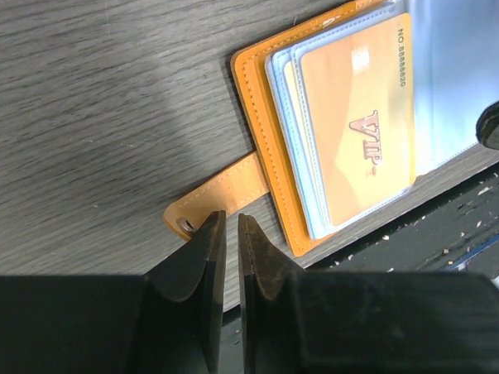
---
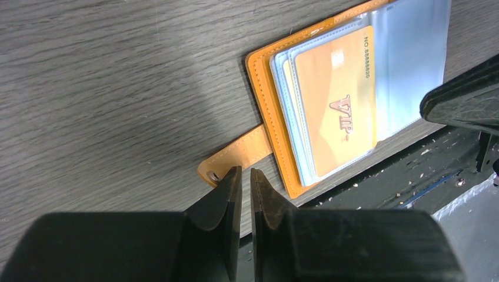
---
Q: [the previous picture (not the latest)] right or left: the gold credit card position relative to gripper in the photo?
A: Right.
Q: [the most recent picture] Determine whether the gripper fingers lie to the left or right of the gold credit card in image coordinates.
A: Left.
